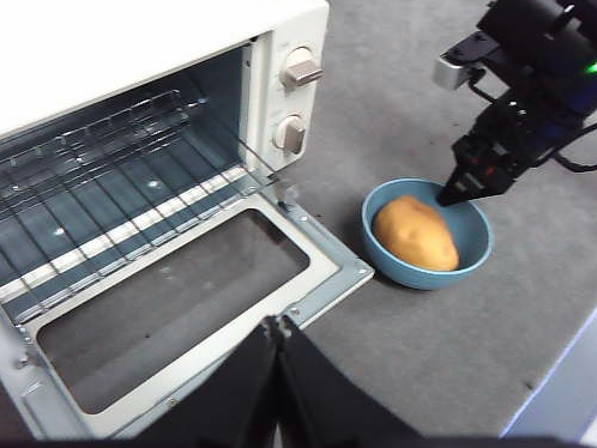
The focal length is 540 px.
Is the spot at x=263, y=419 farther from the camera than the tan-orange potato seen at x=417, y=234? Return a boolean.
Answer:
False
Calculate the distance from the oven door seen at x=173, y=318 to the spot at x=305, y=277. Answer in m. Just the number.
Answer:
0.124
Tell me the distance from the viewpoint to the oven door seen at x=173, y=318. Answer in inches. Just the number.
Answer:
19.0
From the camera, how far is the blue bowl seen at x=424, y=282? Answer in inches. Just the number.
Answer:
19.6
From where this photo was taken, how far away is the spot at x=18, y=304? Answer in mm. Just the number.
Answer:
433
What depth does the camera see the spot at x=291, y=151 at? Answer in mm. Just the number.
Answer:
552
